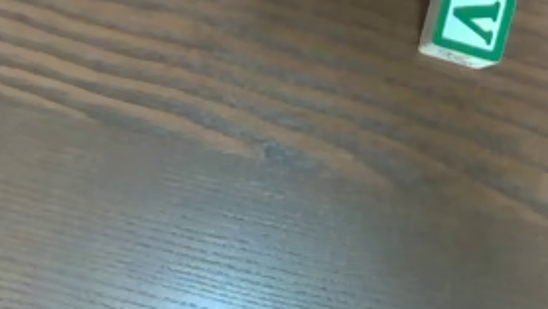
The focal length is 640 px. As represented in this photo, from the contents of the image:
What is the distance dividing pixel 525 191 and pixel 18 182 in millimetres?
228

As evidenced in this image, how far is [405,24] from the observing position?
0.934ft

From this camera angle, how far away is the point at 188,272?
0.971 feet

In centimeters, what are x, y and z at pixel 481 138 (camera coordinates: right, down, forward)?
(9.6, -0.7, 28.6)

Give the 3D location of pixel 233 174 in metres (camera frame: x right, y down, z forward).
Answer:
(-0.017, 0.009, 0.292)

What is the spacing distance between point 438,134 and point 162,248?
0.441 feet

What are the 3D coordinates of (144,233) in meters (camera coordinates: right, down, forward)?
(-0.056, 0.035, 0.296)

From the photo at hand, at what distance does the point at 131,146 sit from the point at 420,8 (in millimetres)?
144

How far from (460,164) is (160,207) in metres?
0.137

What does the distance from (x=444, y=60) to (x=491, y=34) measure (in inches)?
1.34

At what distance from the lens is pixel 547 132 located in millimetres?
284

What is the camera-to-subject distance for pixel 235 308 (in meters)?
0.296

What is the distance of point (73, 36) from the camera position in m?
0.293

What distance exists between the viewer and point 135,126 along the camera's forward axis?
294 mm

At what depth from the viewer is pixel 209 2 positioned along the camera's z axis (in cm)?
28.9

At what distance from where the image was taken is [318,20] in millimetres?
287

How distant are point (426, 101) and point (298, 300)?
108 mm

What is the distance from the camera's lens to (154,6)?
290 mm
